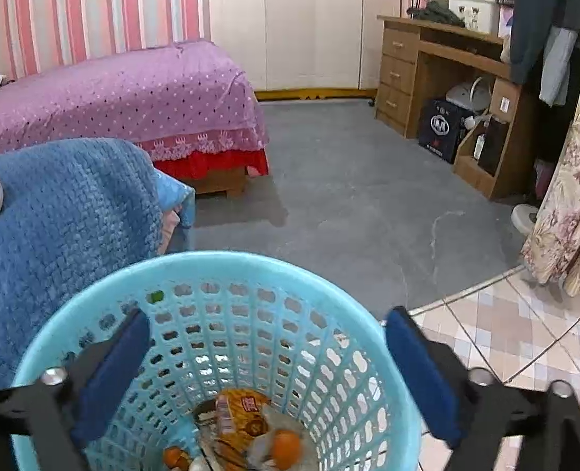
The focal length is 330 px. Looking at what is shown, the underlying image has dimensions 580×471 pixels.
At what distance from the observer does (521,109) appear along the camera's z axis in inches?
41.54

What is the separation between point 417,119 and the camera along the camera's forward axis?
180.8 cm

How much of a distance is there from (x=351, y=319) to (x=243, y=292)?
9.4 centimetres

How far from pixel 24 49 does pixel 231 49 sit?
2.02 m

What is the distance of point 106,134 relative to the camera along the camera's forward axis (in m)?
0.90

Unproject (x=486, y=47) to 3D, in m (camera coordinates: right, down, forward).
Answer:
(0.983, -0.892, 1.183)

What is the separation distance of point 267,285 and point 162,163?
0.92 m

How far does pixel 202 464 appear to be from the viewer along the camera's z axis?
280 millimetres

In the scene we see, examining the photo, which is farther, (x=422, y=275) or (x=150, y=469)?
(x=422, y=275)

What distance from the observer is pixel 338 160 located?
1578 millimetres

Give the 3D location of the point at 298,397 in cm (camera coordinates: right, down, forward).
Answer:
(1.1, 16.4, 30.2)

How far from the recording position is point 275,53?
217.6 centimetres

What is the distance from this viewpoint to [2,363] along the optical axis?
14.7cm

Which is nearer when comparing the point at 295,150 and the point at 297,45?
the point at 295,150

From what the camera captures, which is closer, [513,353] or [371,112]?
[513,353]

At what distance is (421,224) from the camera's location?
1.17 metres

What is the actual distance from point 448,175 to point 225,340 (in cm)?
154.6
